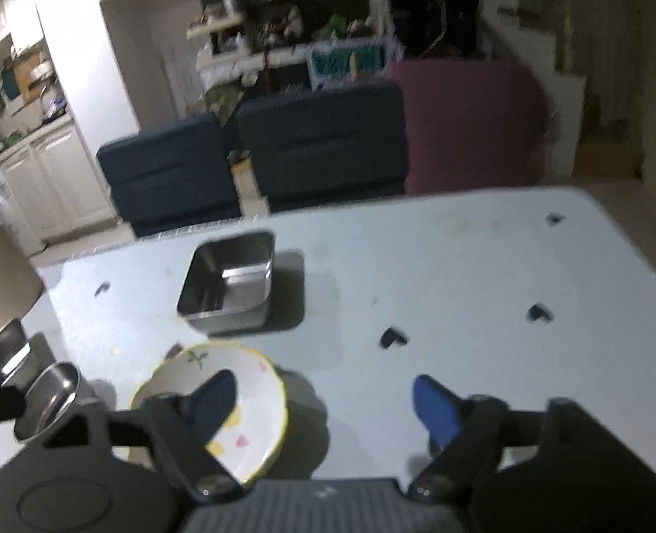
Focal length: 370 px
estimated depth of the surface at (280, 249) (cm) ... 47
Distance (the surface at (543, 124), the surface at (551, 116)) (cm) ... 9
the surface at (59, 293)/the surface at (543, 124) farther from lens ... surface at (543, 124)
